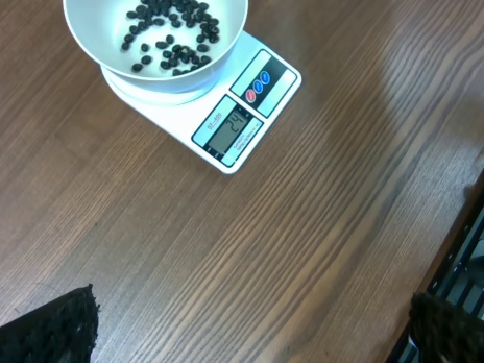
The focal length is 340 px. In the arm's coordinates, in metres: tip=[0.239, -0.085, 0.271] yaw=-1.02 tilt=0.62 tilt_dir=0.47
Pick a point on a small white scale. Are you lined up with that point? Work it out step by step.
Small white scale: pixel (220, 123)
Where the gripper would land if lowered straight down: (244, 261)
Gap right in the picture ≈ -0.030 m
Gap up in the picture ≈ 0.152 m
Picture right, in the arm's axes = (cos(yaw), sin(yaw)) = (cos(-1.02), sin(-1.02)) = (0.523, -0.852)
Picture up, in the arm's axes = (-sin(yaw), cos(yaw)) = (0.852, 0.523)
Move = gap right * picture right + gap up * picture up = -0.030 * (0.523, -0.852) + 0.152 * (0.852, 0.523) = (0.114, 0.105) m
Target = tip + move = (0.239, -0.085) + (0.114, 0.105) = (0.353, 0.020) m
Distance to move = sqrt(0.114^2 + 0.105^2) = 0.155 m
Lined up (within 0.02 m)? 0.155 >= 0.02, so no
